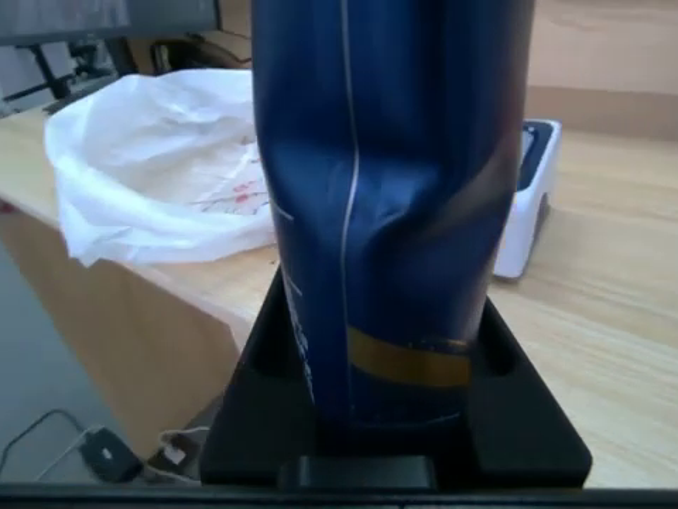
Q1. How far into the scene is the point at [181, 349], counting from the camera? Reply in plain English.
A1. In this image, the depth of the point at [181, 349] is roughly 129.9 cm.

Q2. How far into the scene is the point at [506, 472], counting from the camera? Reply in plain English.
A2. In this image, the depth of the point at [506, 472] is roughly 6.5 cm.

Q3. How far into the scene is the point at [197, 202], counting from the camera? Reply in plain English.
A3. In this image, the depth of the point at [197, 202] is roughly 46.4 cm.

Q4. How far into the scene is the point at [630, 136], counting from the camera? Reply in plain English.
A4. In this image, the depth of the point at [630, 136] is roughly 45.8 cm.

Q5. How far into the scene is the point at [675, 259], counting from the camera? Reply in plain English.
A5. In this image, the depth of the point at [675, 259] is roughly 30.3 cm.

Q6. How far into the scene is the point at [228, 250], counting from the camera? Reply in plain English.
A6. In this image, the depth of the point at [228, 250] is roughly 36.0 cm.

